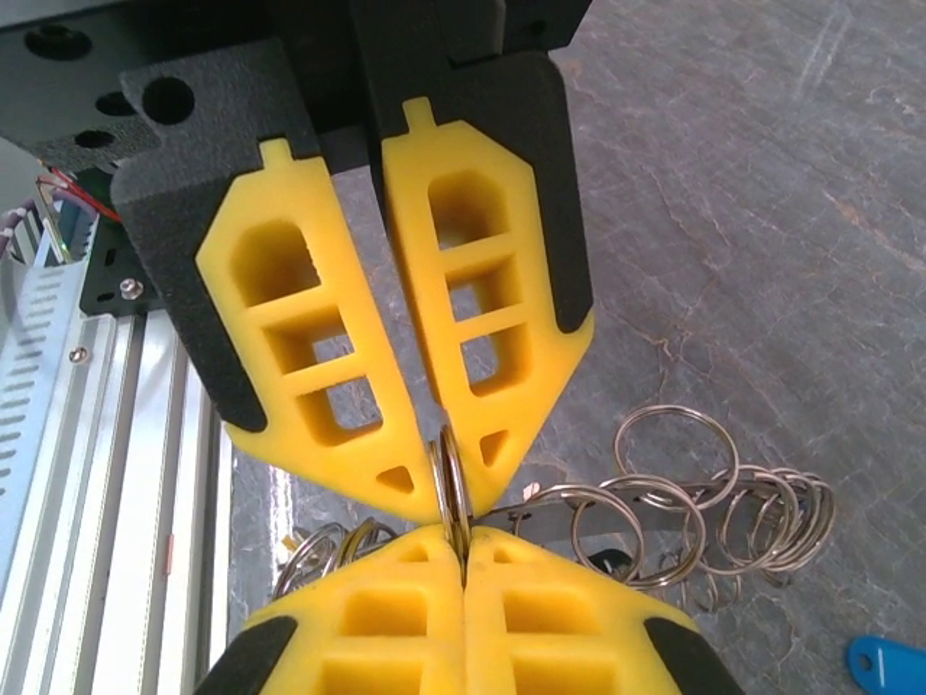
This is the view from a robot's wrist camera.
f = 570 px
(1) The silver screw at pixel x=130, y=288 is how far from the camera? Round it. Spell it out.
Solution: Fourteen inches
(2) Is the silver screw at pixel x=130, y=288 left or right of the gripper, and by how much? Round it. Spell it out.
Solution: Eight inches left
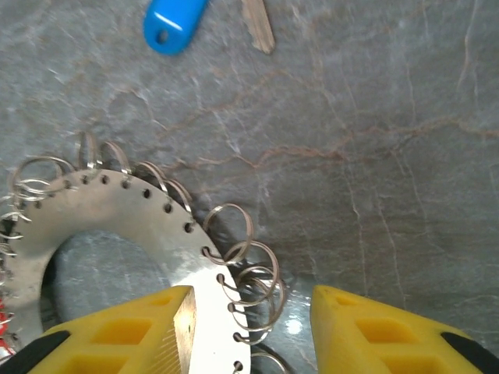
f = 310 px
(3) The silver key at pixel x=255, y=15 is how far from the camera? Round it. Spell it out.
Solution: Four inches
